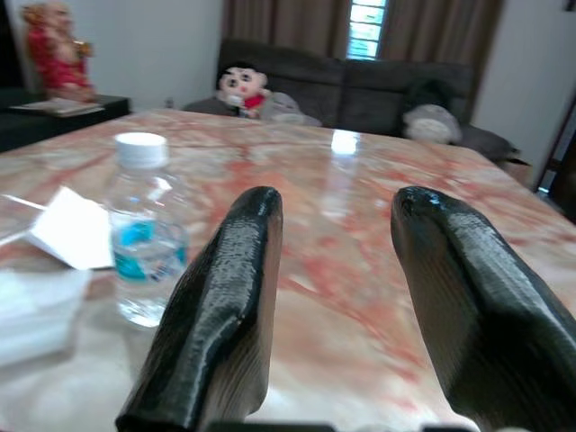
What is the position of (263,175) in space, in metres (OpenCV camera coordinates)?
(-0.038, -0.054, 0.560)

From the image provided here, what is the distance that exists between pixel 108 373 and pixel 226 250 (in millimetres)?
204

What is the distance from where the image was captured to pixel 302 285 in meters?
0.316

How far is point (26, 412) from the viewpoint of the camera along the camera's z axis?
19.3 cm

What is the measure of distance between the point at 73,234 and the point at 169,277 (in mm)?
131

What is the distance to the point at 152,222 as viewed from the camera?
22.8cm

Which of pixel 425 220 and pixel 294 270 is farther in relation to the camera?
pixel 294 270

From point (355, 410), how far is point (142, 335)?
148 millimetres

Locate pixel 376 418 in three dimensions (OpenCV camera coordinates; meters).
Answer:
(0.051, 0.121, 0.210)

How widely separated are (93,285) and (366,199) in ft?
1.166

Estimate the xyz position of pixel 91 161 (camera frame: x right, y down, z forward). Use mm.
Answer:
(-296, -73, 546)

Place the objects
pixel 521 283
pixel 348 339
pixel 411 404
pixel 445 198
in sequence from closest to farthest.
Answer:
1. pixel 521 283
2. pixel 445 198
3. pixel 411 404
4. pixel 348 339

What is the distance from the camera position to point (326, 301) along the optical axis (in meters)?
0.301

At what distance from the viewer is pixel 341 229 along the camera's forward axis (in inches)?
16.55

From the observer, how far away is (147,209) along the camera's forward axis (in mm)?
225

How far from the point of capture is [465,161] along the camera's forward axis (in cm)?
77.8

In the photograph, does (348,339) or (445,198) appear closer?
(445,198)

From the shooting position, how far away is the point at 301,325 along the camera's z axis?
27.3 cm

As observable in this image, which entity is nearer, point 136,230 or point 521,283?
point 521,283

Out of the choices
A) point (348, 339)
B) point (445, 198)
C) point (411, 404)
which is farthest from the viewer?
point (348, 339)

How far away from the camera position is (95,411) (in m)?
0.197

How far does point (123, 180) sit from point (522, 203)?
0.585 meters

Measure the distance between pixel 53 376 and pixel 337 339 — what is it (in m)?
0.181
